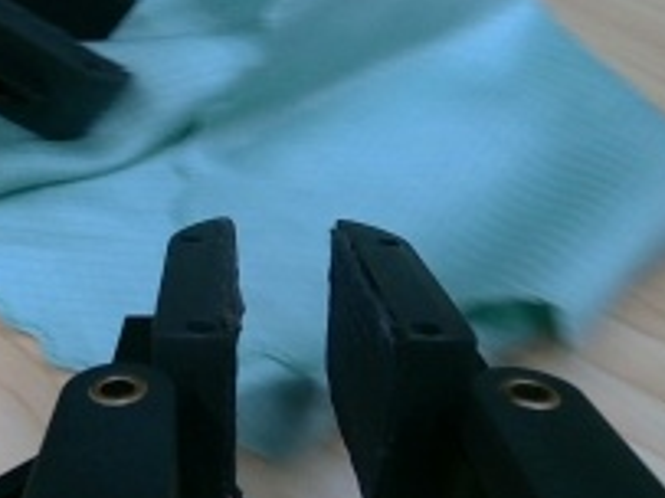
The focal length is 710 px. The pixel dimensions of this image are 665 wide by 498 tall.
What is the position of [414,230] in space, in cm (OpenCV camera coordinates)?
(1.7, -0.4, 15.9)

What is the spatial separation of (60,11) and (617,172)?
14.0 cm

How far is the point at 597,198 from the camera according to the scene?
16.7 centimetres

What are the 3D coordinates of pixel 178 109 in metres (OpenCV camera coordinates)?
(-0.038, -0.034, 0.172)

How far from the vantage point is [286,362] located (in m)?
0.132

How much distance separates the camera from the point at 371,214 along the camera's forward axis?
0.163m

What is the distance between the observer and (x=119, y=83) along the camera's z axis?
161 mm

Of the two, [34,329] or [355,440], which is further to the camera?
[34,329]

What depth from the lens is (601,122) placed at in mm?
177

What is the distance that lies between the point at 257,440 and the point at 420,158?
0.077m

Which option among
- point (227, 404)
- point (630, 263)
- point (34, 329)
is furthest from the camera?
point (630, 263)

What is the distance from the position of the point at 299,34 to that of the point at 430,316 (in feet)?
0.390

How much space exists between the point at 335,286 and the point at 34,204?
0.092m

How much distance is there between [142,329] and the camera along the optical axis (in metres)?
0.085

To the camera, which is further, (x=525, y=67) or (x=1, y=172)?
(x=525, y=67)

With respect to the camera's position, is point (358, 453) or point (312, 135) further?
point (312, 135)

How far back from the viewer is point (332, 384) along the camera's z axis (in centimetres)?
9.7

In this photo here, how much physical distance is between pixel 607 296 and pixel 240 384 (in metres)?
0.080

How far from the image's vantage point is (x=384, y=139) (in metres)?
0.174

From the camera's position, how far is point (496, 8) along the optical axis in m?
0.194

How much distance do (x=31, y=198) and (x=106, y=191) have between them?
0.70 inches

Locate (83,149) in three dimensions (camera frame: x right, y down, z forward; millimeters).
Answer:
(-60, -24, 165)

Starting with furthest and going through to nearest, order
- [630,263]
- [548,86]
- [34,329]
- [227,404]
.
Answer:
[548,86]
[630,263]
[34,329]
[227,404]
